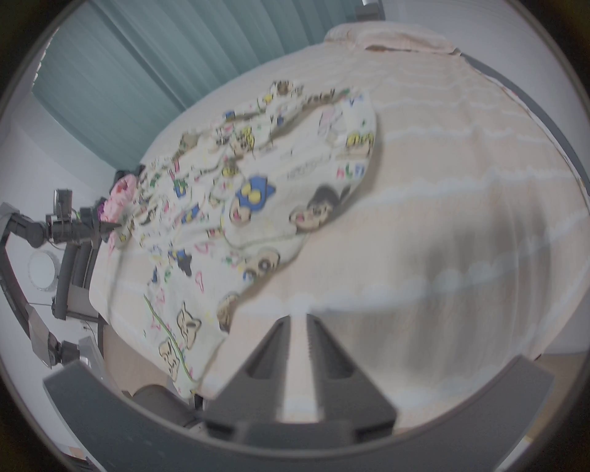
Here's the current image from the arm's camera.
The distance from the camera to the surface at <377, 211> is 120 millimetres.
The distance from the camera to the surface at <312, 272> is 121 millimetres.
The distance from the camera to the surface at <383, 263> is 105 millimetres.
The distance from the camera to the surface at <261, 228> is 139 millimetres.
The distance from the camera to the surface at <300, 275> is 123 millimetres.
The distance from the camera to the surface at <257, 106> is 243 millimetres.
